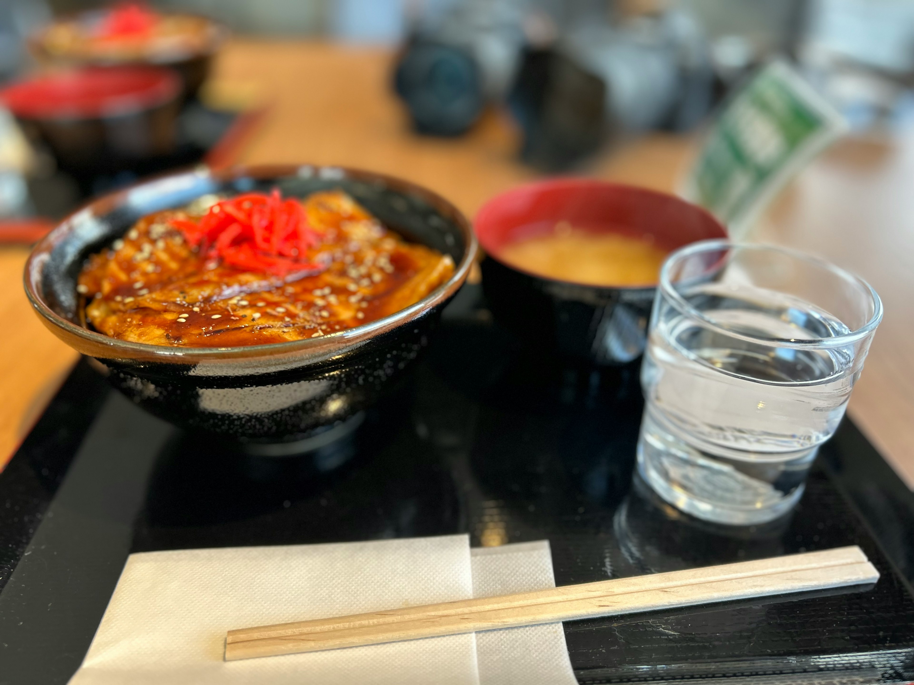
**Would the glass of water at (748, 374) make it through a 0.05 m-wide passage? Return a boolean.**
False

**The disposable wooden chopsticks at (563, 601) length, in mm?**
202

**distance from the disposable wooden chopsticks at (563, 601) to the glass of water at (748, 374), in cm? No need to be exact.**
11

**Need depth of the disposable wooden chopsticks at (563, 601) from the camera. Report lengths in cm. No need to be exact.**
28

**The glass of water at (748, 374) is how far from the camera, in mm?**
324

